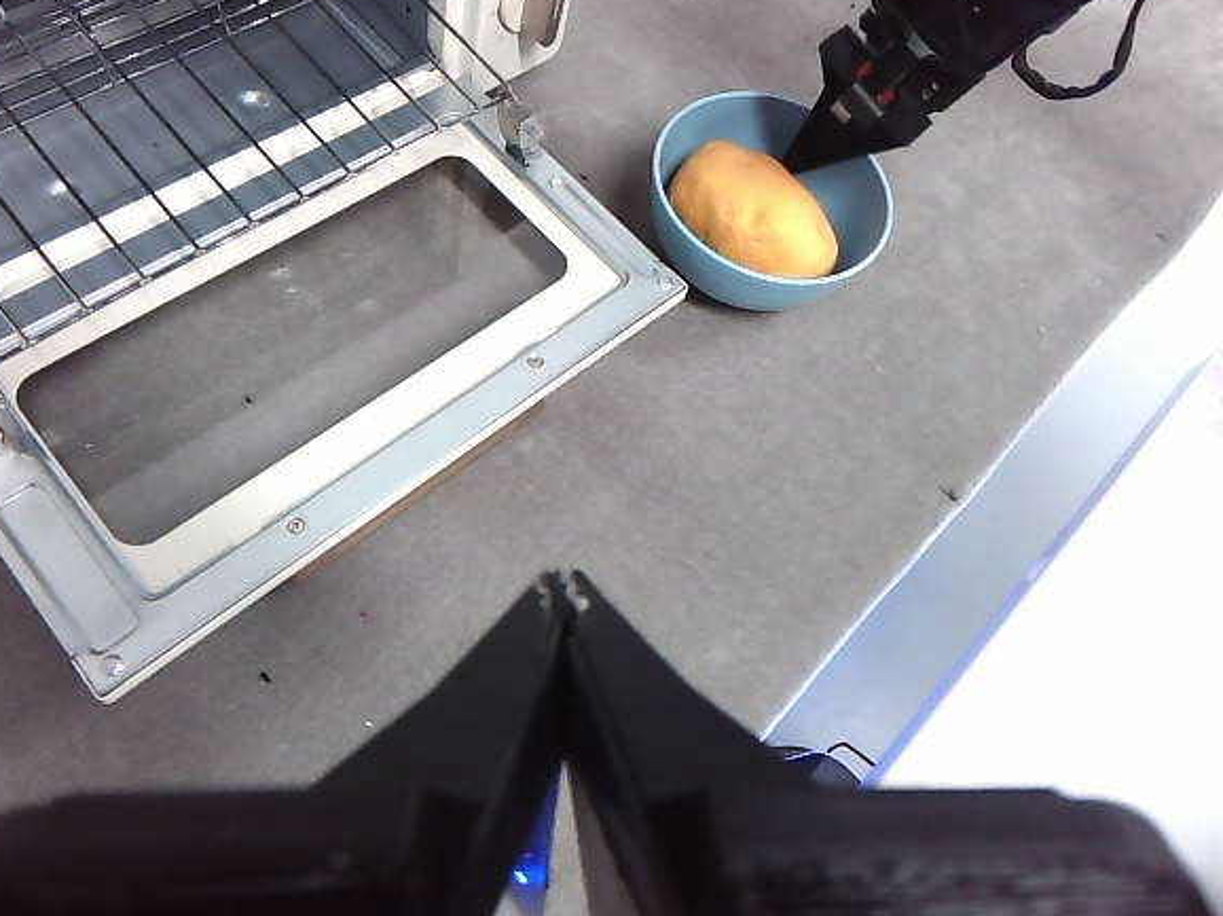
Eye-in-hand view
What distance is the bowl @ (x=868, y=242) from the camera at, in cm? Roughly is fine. 47cm.
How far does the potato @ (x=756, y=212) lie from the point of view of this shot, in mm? 455mm.
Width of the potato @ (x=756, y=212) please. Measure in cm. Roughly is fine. 5cm.
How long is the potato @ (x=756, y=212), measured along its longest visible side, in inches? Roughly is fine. 4in.
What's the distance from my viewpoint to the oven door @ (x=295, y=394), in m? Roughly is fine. 0.44m.
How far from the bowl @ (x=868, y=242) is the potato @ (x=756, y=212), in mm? 58mm.
